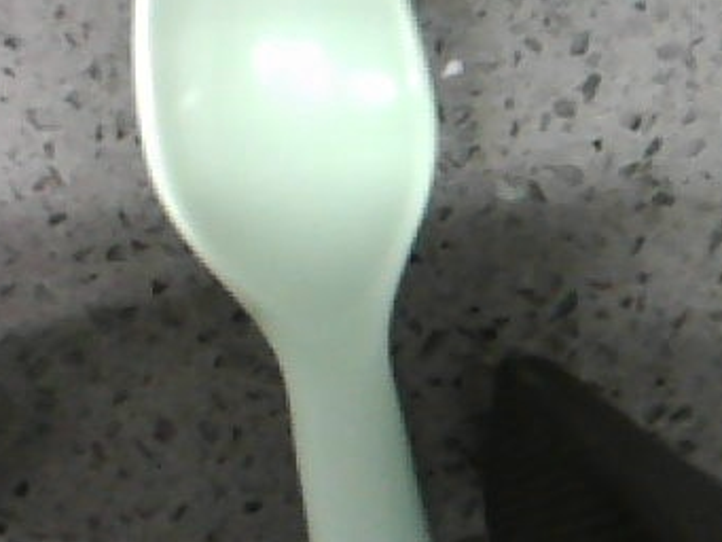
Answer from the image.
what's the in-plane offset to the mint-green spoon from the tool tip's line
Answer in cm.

right by 0.7; up by 3.8

